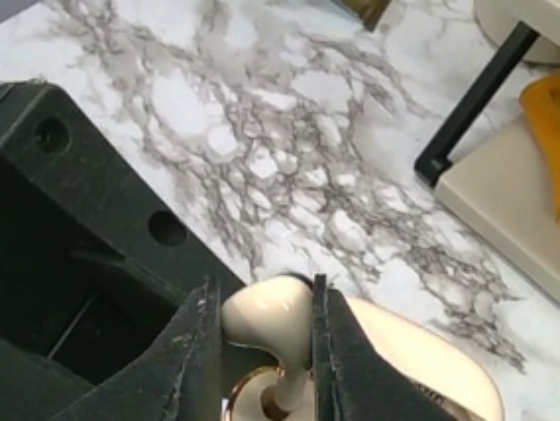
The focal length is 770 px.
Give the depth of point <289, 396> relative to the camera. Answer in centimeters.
approx. 16.0 centimeters
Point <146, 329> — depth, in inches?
approx. 7.9 inches
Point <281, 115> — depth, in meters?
approx. 0.665 meters
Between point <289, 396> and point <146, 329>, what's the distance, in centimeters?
approx. 5.4 centimeters
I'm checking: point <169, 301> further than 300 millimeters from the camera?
no
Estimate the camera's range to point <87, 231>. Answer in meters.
approx. 0.170 meters
